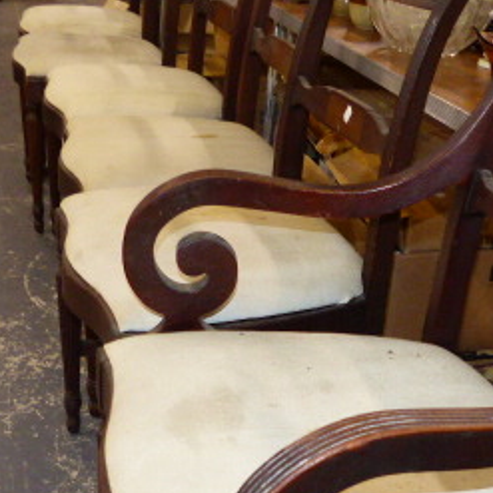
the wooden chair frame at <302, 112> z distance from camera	217 centimetres.
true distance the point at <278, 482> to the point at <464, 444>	19 centimetres.
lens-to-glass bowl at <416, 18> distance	214 centimetres.
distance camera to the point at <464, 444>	129 centimetres.
